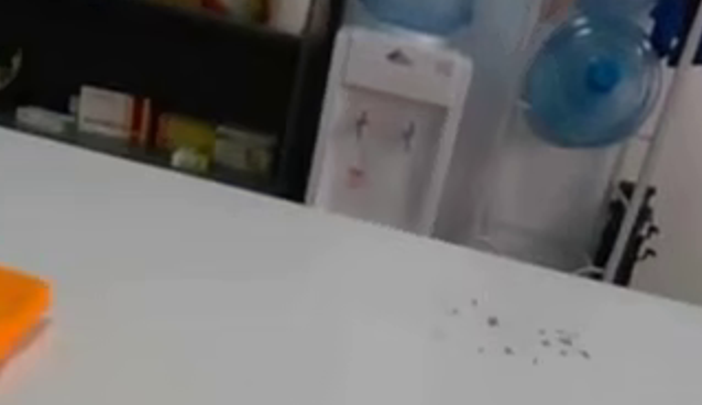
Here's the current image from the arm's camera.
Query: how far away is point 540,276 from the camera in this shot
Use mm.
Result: Depth: 658 mm.
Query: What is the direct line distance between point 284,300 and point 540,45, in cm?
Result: They're about 124 cm apart.
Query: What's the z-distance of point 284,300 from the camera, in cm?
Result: It's 51 cm away.
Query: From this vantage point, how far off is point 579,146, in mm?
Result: That's 1563 mm.
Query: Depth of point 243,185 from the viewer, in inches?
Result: Close to 71 in.
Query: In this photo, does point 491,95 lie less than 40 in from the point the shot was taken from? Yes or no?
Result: no
